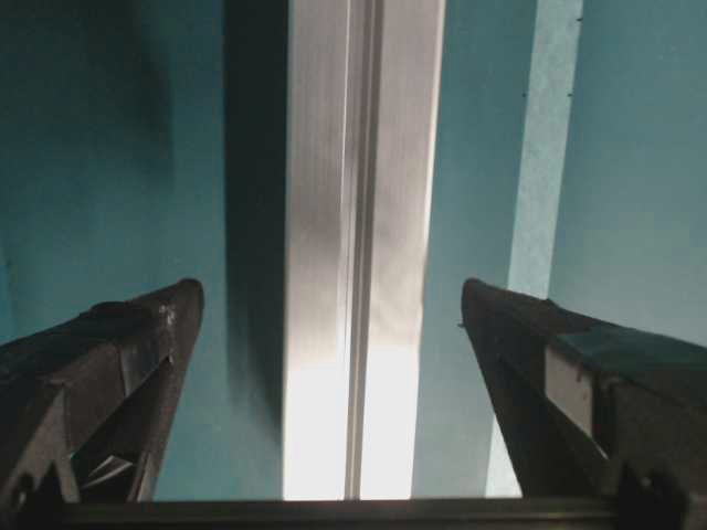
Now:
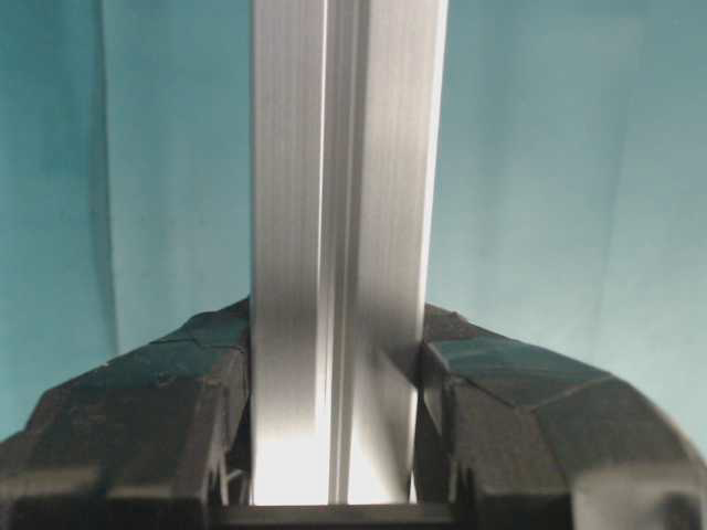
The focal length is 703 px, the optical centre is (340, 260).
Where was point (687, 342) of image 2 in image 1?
out of view
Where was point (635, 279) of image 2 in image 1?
out of view
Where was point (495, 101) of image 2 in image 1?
out of view
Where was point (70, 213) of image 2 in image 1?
out of view
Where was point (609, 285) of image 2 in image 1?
out of view
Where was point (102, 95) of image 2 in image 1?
out of view
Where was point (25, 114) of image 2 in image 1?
out of view
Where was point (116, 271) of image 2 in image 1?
out of view
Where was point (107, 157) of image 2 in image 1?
out of view
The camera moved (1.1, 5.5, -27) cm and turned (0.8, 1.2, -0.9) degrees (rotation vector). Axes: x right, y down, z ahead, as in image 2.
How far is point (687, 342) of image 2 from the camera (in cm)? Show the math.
In image 1: out of view, so can't triangulate
Estimated depth ≈ 48.3 cm
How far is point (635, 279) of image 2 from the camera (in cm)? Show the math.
In image 1: out of view, so can't triangulate
Estimated depth ≈ 47.2 cm
